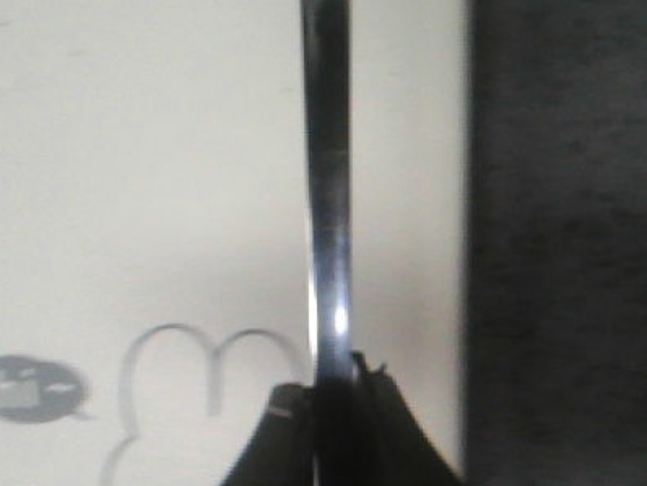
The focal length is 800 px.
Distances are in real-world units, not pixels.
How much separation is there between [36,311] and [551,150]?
0.457ft

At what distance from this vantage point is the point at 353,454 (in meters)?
0.10

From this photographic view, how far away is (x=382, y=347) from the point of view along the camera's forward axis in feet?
0.66

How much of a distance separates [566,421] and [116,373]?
0.378 feet

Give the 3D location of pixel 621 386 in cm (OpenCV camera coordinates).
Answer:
(7.3, 3.5, 19.7)

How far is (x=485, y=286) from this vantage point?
20.0 cm

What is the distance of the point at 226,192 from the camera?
20.6 centimetres

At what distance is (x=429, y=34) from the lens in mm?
196

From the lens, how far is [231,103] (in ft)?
0.67

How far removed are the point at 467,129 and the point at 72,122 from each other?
0.337ft

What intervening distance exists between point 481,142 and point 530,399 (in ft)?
0.21

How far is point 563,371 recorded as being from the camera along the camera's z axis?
0.20 meters

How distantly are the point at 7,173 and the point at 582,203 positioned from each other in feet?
0.49

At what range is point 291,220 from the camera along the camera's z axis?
204 millimetres

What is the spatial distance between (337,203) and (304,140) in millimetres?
67

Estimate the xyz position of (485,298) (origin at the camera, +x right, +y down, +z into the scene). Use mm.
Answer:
(40, 14, 200)

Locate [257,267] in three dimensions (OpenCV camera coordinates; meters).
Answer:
(-0.017, 0.006, 0.206)

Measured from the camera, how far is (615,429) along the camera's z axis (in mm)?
198
